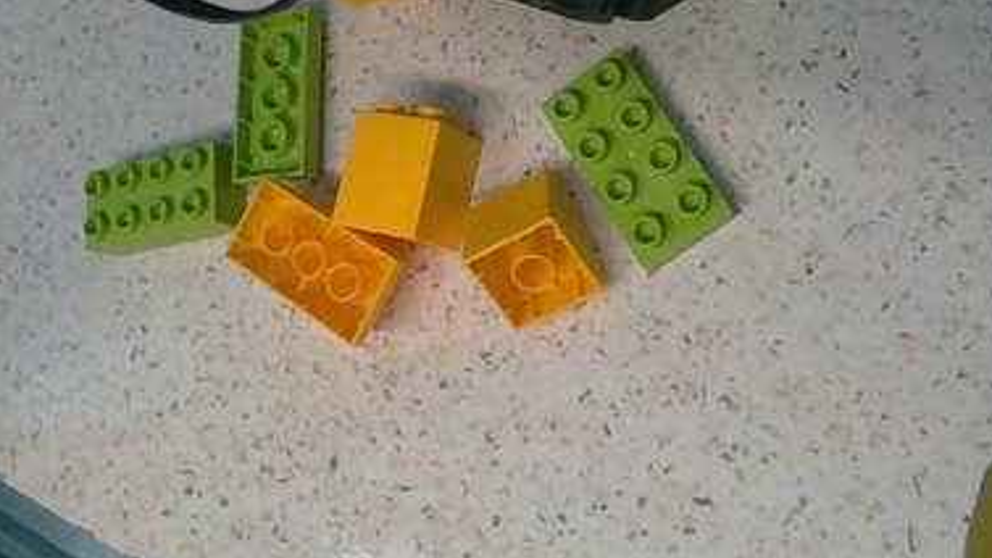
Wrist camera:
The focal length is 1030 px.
1. If a robot mixed up left and right and fetched what it thought was the left one of the green lego at (645, 172) and the orange lego at (414, 159) in this image, which would it bring, the orange lego at (414, 159) or the green lego at (645, 172)?
the green lego
2. Starting above the green brick at (161, 198), does the gripper need to move right in the image to reach the green lego at (645, 172)?
yes
3. To drop the green brick at (161, 198) out of the shot soonest, which way should the camera pan, right or left?
right
